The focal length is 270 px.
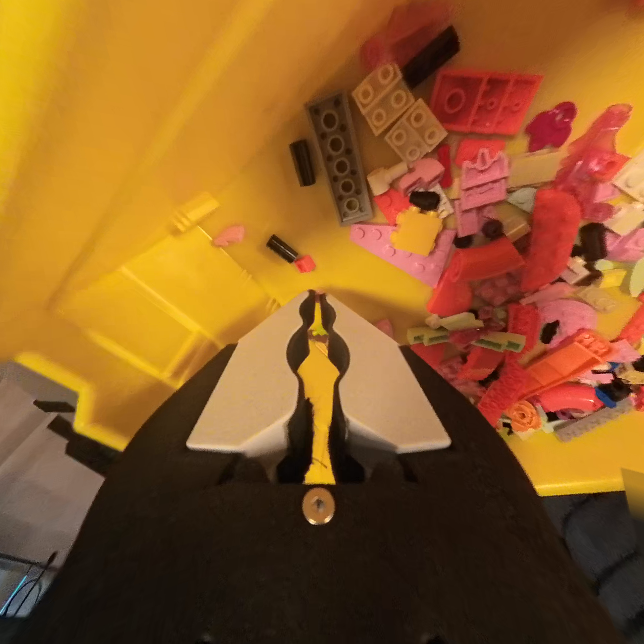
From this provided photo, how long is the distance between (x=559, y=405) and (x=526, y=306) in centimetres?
8.8

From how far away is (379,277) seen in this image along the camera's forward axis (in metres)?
0.149

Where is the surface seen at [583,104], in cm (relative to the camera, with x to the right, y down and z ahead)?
(9.0, -7.5, 9.3)

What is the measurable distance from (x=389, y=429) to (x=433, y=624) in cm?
3.4

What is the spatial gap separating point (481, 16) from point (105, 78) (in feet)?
0.367

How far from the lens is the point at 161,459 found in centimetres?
6.1

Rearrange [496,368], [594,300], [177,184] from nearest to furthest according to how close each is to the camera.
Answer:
1. [177,184]
2. [594,300]
3. [496,368]

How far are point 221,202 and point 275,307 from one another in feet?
0.212

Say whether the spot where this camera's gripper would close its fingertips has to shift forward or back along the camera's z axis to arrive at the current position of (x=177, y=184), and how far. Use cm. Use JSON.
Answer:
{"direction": "back", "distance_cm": 7.2}

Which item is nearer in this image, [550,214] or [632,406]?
[550,214]

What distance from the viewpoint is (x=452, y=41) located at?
0.275 ft

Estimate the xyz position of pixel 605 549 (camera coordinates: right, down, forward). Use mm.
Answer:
(314, 253, 300)

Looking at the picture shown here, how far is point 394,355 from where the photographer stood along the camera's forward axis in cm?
9.1

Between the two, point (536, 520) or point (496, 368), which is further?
point (496, 368)

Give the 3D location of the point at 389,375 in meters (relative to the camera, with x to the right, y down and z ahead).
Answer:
(0.021, 0.017, 0.084)

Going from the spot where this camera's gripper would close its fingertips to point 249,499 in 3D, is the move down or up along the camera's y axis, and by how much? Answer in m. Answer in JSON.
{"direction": "down", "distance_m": 0.049}

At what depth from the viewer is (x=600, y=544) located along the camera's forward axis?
1.007 feet

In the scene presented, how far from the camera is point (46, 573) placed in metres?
1.787

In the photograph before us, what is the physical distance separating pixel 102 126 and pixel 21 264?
0.114 feet

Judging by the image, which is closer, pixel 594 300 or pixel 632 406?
pixel 594 300

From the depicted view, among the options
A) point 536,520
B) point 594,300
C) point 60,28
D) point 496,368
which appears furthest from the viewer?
point 496,368

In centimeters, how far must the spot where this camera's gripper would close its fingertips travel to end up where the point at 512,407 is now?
16.4

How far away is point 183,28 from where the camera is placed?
3.4cm

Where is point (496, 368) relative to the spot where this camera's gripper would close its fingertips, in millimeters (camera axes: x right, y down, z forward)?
(115, 46, 27)

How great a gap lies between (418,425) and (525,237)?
0.342 feet

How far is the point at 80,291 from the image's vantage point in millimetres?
93

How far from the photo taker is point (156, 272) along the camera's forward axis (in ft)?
0.383
